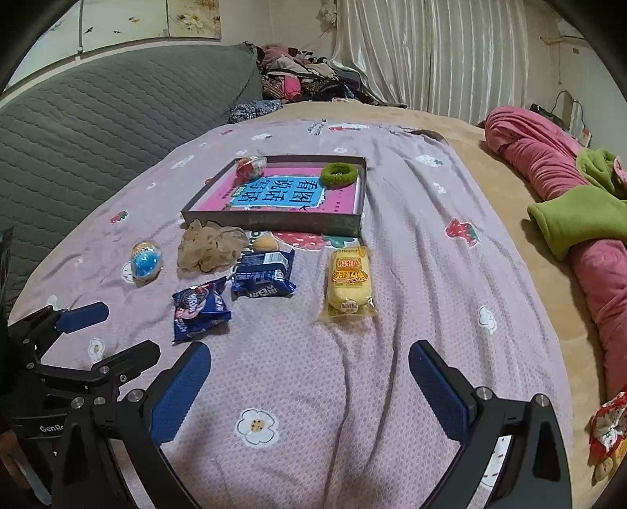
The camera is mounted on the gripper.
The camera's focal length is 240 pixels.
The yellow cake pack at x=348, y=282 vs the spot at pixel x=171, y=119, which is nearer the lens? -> I'd say the yellow cake pack at x=348, y=282.
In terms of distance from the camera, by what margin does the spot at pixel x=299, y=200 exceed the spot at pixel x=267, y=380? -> By about 22.0 cm.
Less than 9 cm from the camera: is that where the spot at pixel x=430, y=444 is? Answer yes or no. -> no
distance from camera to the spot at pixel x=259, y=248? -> Maybe 29.3 cm.
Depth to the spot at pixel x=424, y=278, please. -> Roughly 25.5 cm.
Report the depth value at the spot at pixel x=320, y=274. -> That's 27.2 cm.
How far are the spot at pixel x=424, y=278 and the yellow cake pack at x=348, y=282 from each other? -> Somewhere around 9.8 cm.
